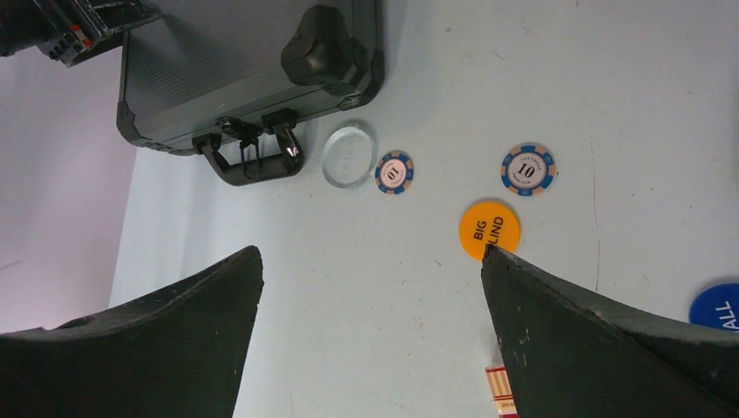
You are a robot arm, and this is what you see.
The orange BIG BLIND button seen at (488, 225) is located 7.1 inches from the end effector's fingertips.
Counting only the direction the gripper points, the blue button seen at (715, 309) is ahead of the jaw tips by 0.6 inches.
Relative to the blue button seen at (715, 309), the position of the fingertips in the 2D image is higher.
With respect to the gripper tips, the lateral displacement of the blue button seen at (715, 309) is 8.2 inches right.
